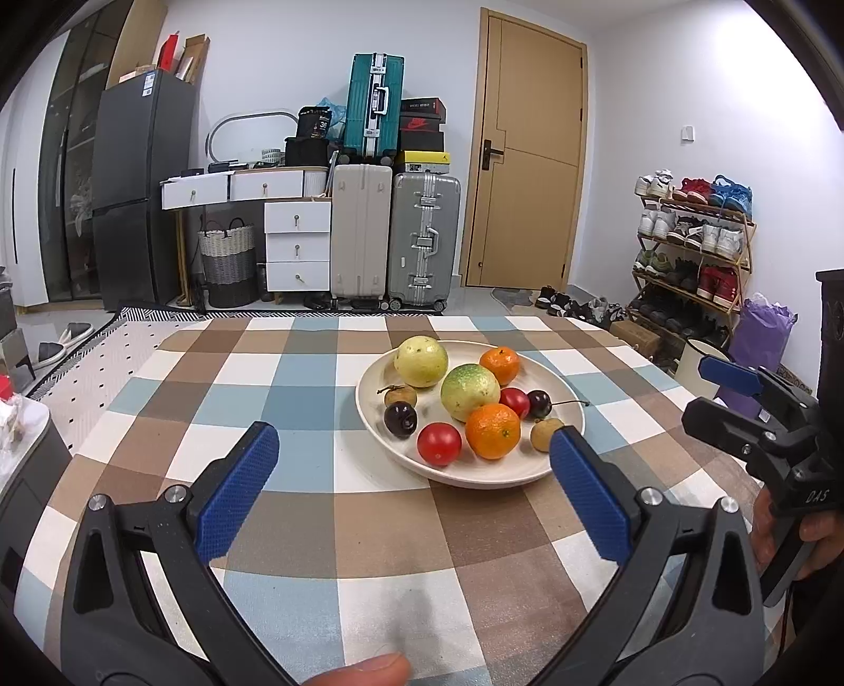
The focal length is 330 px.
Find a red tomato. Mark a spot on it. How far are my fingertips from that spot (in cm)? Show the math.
Where the fingertips would meet: pixel (412, 415), depth ~ 13.1 cm
Red tomato: pixel (438, 444), depth ~ 21.5 cm
Forward = object depth - fingertip depth = 21.5 - 13.1 = 8.4 cm
Right of the fingertips ~ 1.8 cm
Down from the fingertips ~ 4.3 cm
Total distance = sqrt(forward**2 + right**2 + down**2) = sqrt(8.4**2 + 1.8**2 + 4.3**2) = 9.6 cm
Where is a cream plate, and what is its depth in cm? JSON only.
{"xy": [526, 465], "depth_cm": 22.9}
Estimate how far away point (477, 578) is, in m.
0.14
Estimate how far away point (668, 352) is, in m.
1.33
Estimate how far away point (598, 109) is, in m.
2.21
